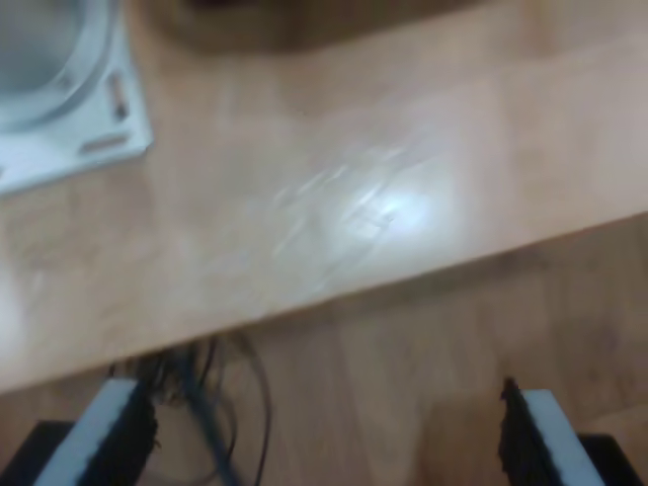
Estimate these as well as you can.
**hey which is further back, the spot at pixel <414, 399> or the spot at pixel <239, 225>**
The spot at pixel <414, 399>

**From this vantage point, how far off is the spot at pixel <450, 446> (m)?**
1.22 metres

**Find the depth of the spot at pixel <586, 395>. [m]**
1.23 metres

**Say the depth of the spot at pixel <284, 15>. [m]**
0.39 metres

